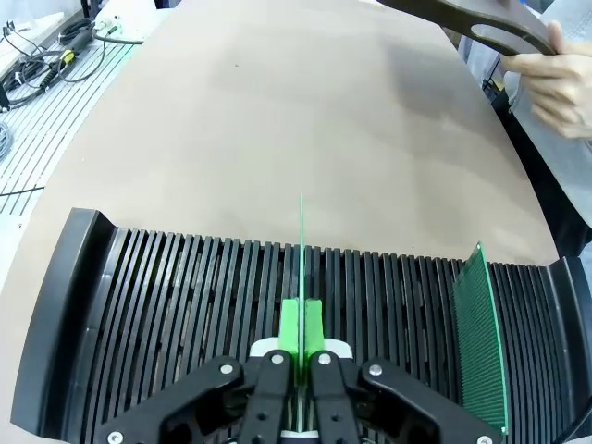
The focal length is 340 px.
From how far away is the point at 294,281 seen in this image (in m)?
0.246

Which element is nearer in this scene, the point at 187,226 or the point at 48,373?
the point at 48,373

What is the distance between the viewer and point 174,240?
10.05 inches

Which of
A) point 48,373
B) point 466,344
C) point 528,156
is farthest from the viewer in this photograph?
point 528,156

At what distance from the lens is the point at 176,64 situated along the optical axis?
42.9 centimetres

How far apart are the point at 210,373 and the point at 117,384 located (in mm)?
149

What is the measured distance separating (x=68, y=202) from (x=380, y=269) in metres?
0.311

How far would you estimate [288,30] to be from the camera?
0.507 metres

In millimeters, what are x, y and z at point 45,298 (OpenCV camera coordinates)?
(-180, 49, 188)

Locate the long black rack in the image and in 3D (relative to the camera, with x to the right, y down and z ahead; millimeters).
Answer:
[185,304], at (-79, 54, 226)

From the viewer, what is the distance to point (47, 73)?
65.1 cm

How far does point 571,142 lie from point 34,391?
64.5 cm

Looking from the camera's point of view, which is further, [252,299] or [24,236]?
[24,236]

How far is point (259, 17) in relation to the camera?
0.536m

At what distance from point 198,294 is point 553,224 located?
531 millimetres

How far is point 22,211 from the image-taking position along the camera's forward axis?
0.429m

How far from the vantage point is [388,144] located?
366mm

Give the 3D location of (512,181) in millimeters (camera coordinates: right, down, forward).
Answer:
(282, -63, 361)

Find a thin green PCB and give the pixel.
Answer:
(302, 251)
